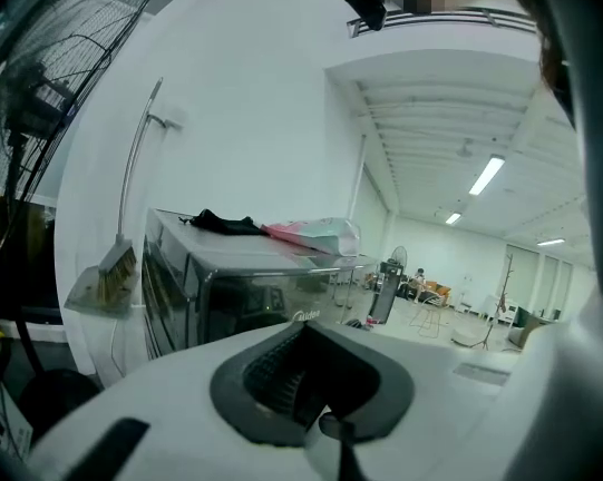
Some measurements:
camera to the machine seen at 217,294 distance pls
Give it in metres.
0.09 m

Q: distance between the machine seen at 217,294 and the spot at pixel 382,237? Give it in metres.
5.58 m

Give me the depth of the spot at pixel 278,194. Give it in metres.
1.10 m

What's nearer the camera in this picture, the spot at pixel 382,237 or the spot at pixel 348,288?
the spot at pixel 348,288

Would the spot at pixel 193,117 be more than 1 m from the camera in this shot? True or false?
false

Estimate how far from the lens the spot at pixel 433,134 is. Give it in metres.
1.69 m

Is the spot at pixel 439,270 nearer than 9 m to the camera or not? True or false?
true

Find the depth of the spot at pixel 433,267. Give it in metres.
4.58 m

